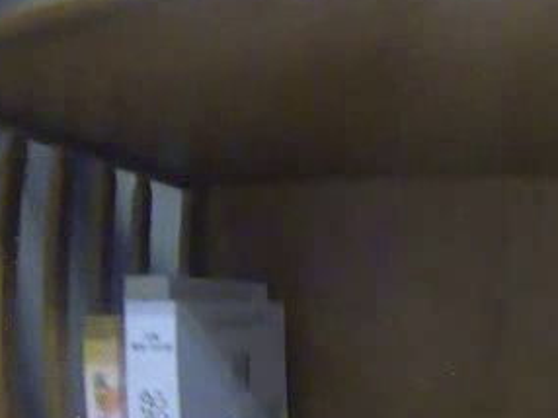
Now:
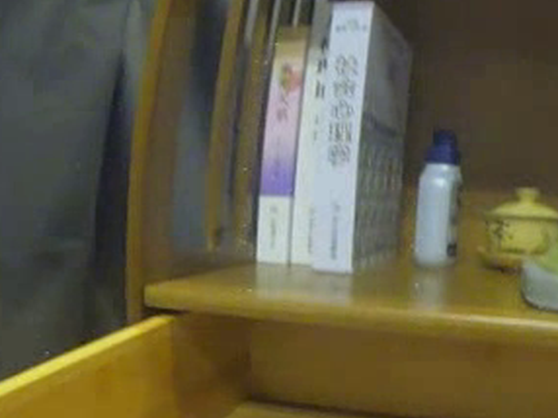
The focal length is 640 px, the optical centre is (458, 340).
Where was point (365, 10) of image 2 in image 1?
[165, 315]
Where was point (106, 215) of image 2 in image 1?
out of view
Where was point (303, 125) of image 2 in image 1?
out of view
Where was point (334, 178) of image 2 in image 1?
out of view
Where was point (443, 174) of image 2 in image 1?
out of view
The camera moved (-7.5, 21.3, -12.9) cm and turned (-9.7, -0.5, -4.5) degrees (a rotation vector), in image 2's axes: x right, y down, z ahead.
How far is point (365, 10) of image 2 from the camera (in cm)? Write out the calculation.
In image 1: (165, 315)
Lens distortion: too large to triangulate
Depth by eye ≈ 43.2 cm
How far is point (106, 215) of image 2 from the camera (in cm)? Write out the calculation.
In image 1: out of view, so can't triangulate
Depth by eye ≈ 83.2 cm
